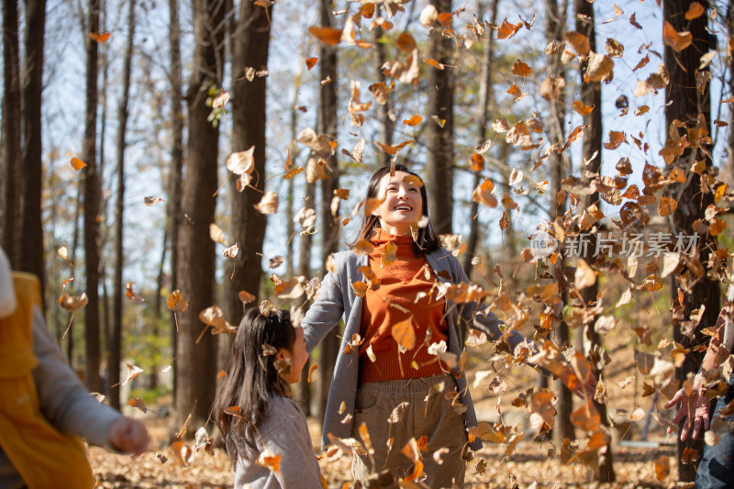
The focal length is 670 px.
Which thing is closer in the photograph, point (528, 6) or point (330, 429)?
point (330, 429)

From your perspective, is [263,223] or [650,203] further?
[263,223]

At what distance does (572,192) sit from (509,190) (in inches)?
260

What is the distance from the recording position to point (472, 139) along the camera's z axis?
12828 mm

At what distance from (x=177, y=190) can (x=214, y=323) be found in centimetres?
1109

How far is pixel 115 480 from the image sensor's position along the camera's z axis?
576 cm

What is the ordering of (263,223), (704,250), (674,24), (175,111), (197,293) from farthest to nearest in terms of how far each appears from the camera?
(175,111)
(197,293)
(263,223)
(674,24)
(704,250)

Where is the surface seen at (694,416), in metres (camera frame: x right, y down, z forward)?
(1.32, 0.69, 2.71)

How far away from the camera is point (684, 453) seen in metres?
2.91

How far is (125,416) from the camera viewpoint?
1.63 m

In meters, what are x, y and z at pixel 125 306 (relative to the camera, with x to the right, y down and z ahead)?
(-14.37, 3.71, 39.97)

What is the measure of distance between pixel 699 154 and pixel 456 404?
86.0 inches

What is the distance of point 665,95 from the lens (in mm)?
3957

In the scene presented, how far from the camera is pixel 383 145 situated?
2107 mm

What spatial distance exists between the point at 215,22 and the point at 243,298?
19.6 ft

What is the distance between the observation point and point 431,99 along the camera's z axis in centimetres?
745

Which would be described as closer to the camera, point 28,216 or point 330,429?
point 330,429

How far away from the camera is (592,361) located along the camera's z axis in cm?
247

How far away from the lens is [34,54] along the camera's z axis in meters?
6.82

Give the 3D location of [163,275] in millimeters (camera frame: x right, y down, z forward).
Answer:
(-6103, 937, 20188)

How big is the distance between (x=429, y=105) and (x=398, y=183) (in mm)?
4878

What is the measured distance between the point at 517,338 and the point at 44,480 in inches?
69.6

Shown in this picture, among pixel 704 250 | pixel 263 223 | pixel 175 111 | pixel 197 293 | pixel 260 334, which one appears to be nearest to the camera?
pixel 260 334
